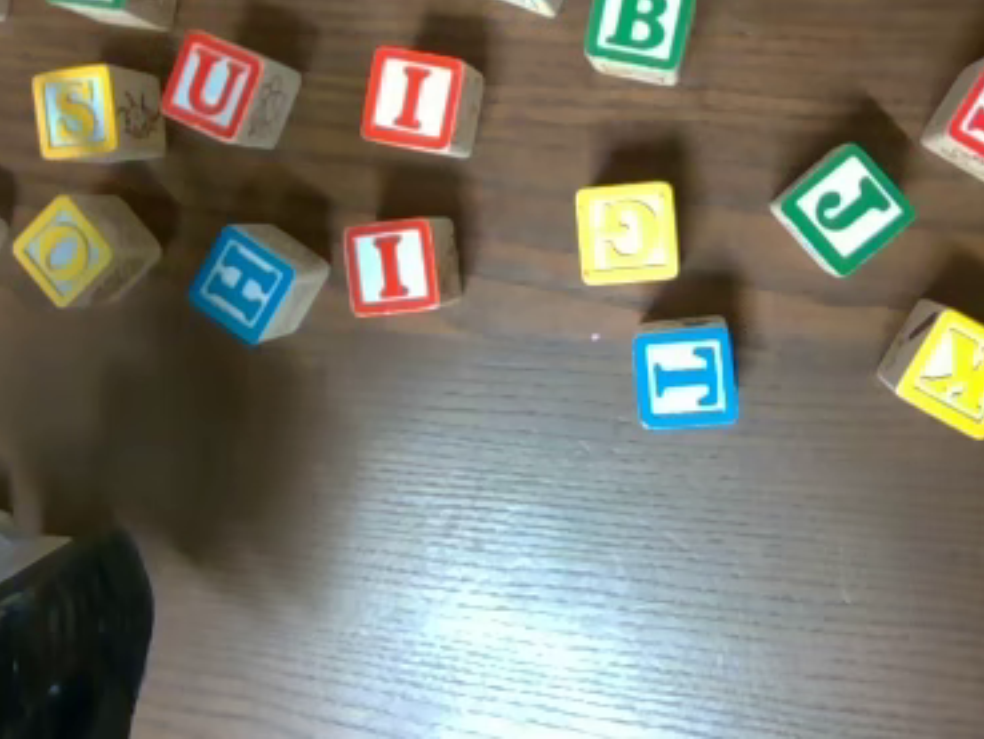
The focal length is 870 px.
the green-edged cube at (844, 209) physical width (meters): 0.031
the yellow-faced cube at (630, 254) width (real) (meters): 0.030
